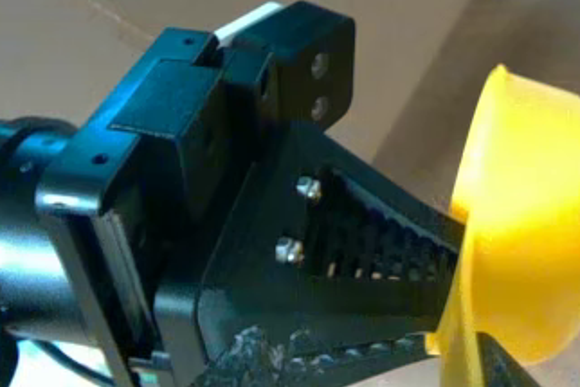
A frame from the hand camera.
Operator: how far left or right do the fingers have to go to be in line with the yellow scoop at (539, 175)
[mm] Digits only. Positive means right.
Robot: 32
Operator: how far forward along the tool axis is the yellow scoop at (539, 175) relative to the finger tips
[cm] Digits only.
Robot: 2.9
